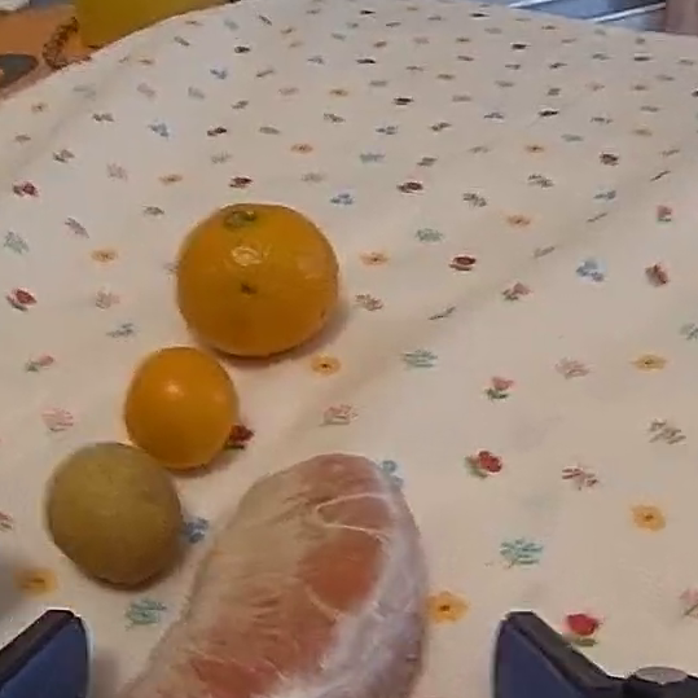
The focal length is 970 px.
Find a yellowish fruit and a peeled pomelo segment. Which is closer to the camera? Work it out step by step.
Yellowish fruit: pixel (114, 512), depth ≈ 17.6 cm
Peeled pomelo segment: pixel (294, 645), depth ≈ 14.9 cm
Comparison: 14.9 < 17.6
Answer: peeled pomelo segment
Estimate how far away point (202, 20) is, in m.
0.41
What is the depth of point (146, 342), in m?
0.25
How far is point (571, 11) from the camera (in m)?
0.97
